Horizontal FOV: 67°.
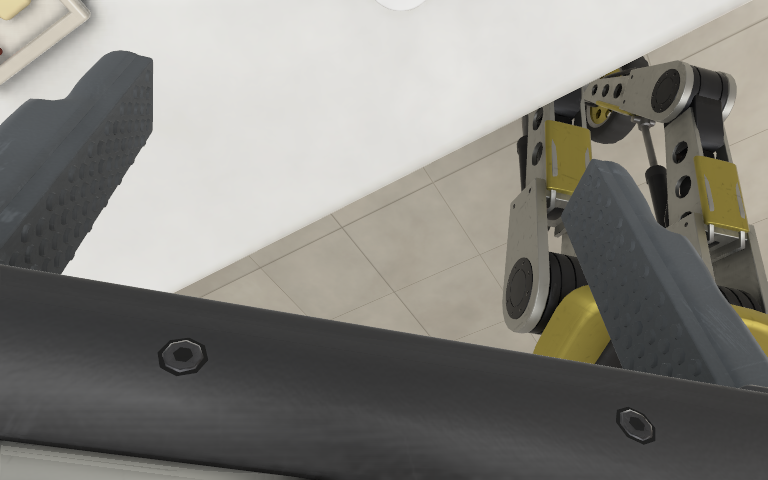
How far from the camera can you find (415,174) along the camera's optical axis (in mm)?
1585

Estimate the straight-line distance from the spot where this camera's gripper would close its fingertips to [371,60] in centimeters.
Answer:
34.7

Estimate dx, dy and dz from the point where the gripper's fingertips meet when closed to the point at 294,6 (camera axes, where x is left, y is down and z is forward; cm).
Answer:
(6.7, -15.5, 29.8)

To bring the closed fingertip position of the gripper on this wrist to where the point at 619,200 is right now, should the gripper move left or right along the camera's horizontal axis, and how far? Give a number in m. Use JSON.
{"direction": "right", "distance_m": 0.057}

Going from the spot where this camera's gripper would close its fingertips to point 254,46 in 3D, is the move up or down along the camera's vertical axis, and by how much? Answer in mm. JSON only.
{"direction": "up", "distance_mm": 130}

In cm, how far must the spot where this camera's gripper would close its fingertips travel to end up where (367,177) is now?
39.6

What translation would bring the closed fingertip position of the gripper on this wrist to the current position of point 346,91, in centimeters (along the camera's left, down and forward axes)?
(3.0, -10.0, 34.1)

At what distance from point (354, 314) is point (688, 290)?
1.827 meters

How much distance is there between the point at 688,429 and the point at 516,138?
1.510 m

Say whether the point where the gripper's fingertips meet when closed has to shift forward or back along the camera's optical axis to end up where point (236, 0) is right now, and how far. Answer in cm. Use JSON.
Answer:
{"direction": "forward", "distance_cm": 29.5}

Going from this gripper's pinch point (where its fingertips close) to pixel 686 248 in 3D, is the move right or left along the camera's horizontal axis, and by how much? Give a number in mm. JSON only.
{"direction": "right", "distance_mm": 67}

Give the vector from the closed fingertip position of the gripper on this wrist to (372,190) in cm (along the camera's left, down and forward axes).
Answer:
(0.9, -2.3, 41.0)

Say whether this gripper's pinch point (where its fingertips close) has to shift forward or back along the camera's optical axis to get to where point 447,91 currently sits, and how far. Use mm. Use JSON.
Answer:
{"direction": "forward", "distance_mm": 341}

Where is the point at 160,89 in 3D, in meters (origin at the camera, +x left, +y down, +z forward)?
(0.188, -0.126, 0.490)

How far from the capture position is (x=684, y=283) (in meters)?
0.116

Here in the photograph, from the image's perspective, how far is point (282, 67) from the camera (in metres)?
0.479

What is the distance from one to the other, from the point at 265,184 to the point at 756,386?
1.613 ft

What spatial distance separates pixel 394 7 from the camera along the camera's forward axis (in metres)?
0.275

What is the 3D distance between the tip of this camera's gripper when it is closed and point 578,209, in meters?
0.056

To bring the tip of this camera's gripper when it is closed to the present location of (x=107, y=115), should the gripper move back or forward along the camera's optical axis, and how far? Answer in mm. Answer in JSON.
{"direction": "back", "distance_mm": 38}
